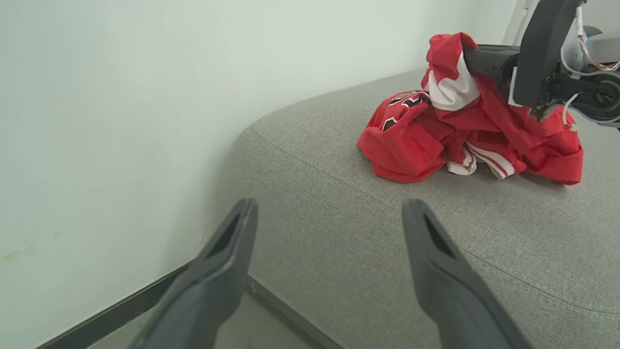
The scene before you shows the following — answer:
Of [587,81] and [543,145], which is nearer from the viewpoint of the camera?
[587,81]

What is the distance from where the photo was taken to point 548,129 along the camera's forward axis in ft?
1.172

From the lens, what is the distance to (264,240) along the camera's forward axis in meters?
0.498

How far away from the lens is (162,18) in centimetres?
43.0

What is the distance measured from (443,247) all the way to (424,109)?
291 mm

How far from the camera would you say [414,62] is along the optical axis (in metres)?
0.977

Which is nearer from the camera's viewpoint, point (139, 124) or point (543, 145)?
point (543, 145)

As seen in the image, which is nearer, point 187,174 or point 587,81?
point 587,81

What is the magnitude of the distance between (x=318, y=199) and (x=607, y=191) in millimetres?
375

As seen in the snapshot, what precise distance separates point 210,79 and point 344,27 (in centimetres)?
30.4

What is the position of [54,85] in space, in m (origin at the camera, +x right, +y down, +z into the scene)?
(-0.256, -0.090, 0.374)

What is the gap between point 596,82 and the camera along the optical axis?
27.7cm

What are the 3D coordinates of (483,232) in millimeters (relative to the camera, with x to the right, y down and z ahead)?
(182, 61, 366)

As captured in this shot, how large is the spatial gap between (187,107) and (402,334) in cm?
40.1

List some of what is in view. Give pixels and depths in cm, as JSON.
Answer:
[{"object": "seat", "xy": [522, 239], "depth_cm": 35.7}]

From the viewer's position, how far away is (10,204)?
0.385 meters

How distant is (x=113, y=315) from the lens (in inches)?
21.57

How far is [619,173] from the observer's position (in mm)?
489
